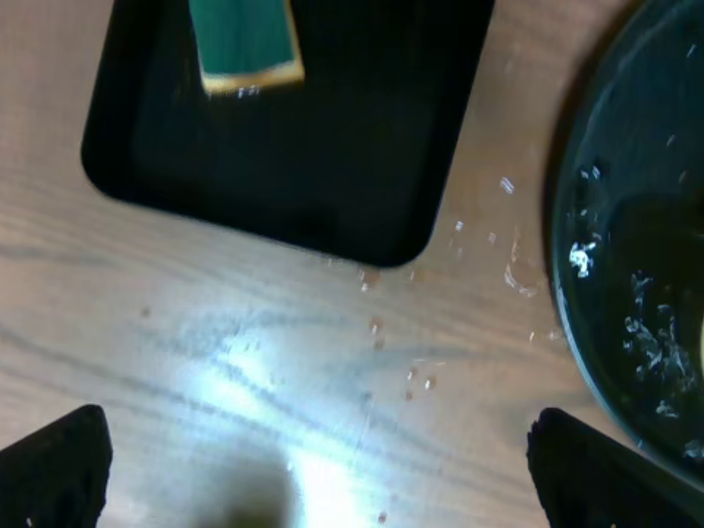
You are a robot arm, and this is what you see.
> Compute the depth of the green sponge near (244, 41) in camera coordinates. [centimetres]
The depth of the green sponge near (244, 41) is 25.2 centimetres.
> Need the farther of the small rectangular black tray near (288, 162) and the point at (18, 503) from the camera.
Depth comparison of the small rectangular black tray near (288, 162) and the point at (18, 503): the farther is the small rectangular black tray near (288, 162).
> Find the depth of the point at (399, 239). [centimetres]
The z-distance from the camera to the point at (399, 239) is 29.4 centimetres.
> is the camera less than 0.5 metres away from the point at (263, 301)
yes
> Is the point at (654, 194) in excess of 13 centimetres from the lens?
yes
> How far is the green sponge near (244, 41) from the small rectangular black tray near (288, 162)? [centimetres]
The distance of the green sponge near (244, 41) from the small rectangular black tray near (288, 162) is about 6.9 centimetres.
